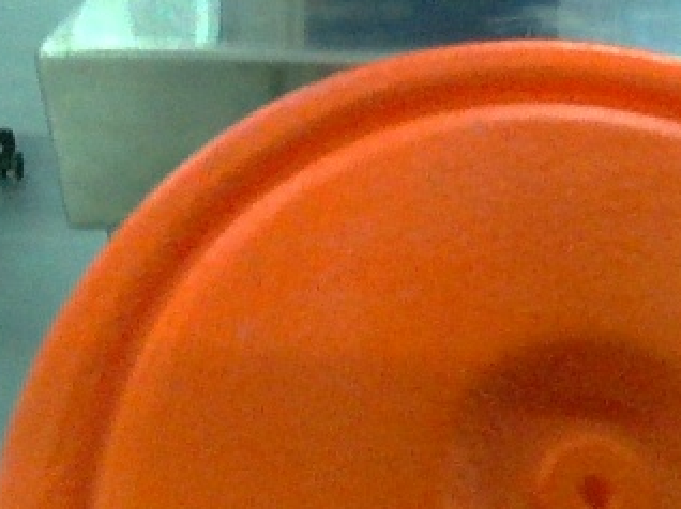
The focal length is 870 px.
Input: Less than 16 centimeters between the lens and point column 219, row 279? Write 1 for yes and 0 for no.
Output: 1
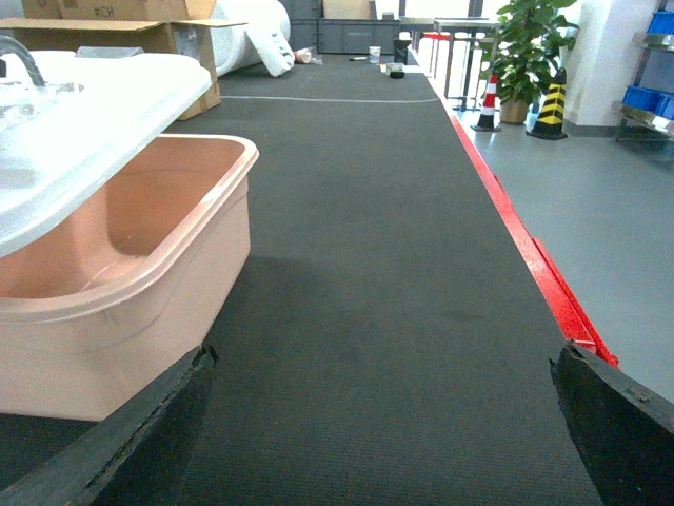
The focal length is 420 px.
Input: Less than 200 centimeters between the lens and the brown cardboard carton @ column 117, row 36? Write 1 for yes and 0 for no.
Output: 1
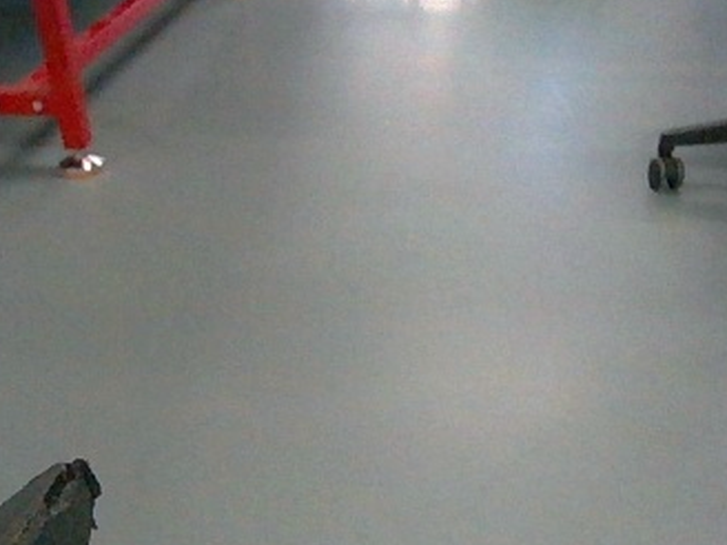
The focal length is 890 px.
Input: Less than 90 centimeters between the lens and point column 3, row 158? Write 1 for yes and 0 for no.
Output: 0
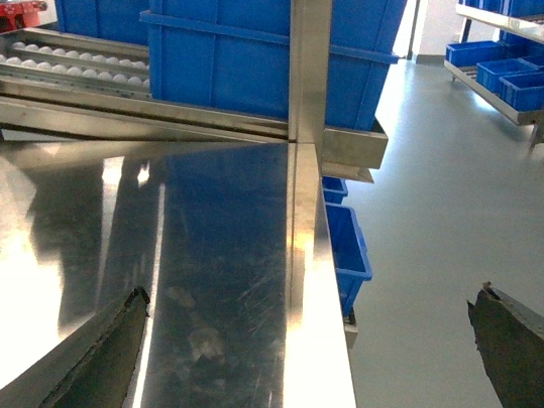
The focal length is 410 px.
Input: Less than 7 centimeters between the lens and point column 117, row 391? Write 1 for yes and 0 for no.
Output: 0
